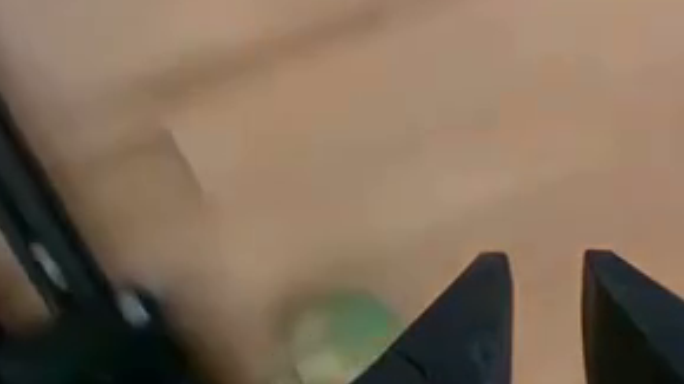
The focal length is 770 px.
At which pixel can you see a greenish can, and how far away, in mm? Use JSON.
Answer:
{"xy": [336, 340], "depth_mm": 360}

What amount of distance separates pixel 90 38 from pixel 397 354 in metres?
0.309

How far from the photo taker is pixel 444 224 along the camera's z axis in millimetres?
369

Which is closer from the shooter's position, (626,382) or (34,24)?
(626,382)

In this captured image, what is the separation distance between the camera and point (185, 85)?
13.88 inches

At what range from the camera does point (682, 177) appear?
0.356m

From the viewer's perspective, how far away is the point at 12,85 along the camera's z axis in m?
0.356

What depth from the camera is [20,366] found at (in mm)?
365

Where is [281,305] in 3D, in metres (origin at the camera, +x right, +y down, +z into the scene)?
(-0.027, 0.055, 0.386)

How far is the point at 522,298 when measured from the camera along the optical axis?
1.248 ft

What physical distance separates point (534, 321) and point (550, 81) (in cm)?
12.5

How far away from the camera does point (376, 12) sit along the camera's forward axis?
0.338m

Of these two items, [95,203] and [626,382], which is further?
[95,203]

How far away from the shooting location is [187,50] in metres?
0.347

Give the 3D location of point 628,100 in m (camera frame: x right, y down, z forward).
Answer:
(0.136, -0.043, 0.345)

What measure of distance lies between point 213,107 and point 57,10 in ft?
0.247

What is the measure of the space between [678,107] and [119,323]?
0.909 ft

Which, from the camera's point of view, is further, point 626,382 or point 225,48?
point 225,48
